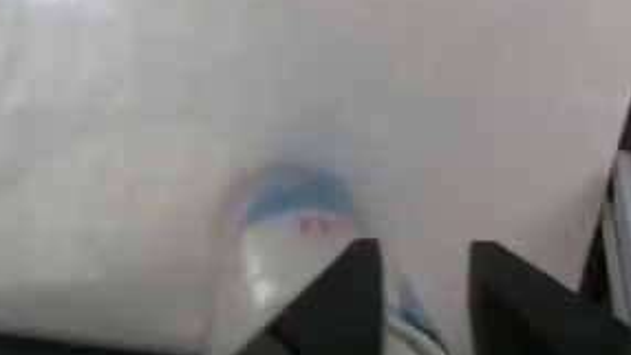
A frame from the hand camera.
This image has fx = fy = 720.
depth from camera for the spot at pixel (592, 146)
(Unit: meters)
0.21 meters
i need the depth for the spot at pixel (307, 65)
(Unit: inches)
8 inches
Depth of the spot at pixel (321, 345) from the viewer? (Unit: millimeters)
72 millimeters
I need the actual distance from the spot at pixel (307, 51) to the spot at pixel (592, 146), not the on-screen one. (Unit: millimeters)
91 millimeters
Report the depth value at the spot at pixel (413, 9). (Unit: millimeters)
195 millimeters
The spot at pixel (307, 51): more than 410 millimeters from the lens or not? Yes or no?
no
